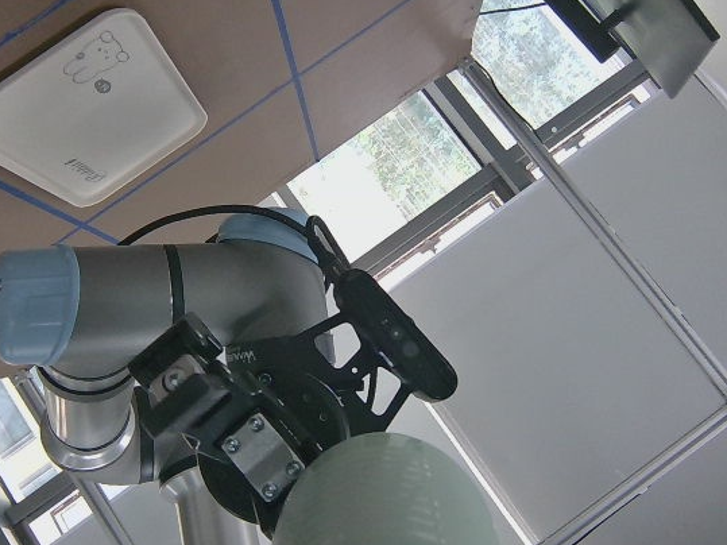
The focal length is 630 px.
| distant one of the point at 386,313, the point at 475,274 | The point at 475,274 |
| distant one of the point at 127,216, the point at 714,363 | The point at 714,363 |
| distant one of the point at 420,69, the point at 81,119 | The point at 420,69 |
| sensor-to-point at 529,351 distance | 2.36 metres |
